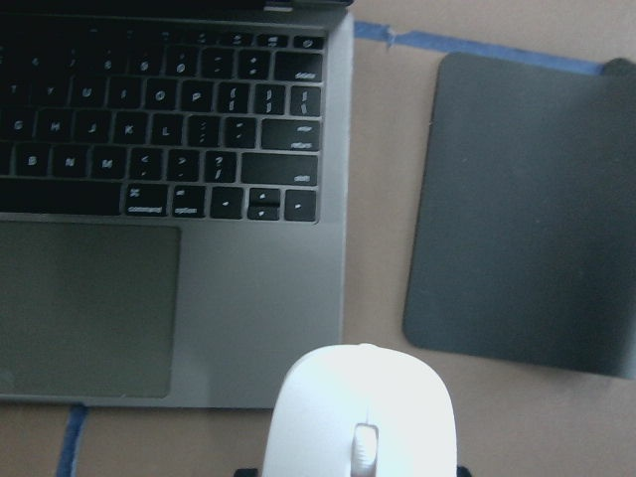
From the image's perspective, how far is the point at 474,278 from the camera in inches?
9.88

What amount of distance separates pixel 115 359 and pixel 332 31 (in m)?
0.208

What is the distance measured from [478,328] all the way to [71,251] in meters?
0.218

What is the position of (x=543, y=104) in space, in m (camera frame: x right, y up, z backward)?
(0.128, 0.078, -0.263)

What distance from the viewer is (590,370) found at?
24.9cm

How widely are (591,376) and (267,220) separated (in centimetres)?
19.4

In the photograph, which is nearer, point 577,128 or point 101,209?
point 101,209

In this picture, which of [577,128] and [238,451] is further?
[577,128]

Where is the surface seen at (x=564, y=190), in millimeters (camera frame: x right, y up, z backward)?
(137, 28, -257)

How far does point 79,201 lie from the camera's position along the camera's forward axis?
0.239 m

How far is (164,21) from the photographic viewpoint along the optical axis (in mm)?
250

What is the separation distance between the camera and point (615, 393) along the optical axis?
0.250m

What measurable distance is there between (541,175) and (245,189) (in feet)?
0.536

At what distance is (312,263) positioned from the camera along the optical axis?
9.48 inches

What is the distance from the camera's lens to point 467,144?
258 millimetres

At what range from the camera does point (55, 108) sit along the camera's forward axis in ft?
0.799

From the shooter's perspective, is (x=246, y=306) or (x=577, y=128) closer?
(x=246, y=306)

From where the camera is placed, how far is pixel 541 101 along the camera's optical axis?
26.3cm

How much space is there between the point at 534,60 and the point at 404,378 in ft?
0.720

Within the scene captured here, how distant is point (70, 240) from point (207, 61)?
0.119 m

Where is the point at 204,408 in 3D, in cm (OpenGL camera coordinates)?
(-5.9, -8.6, -23.8)
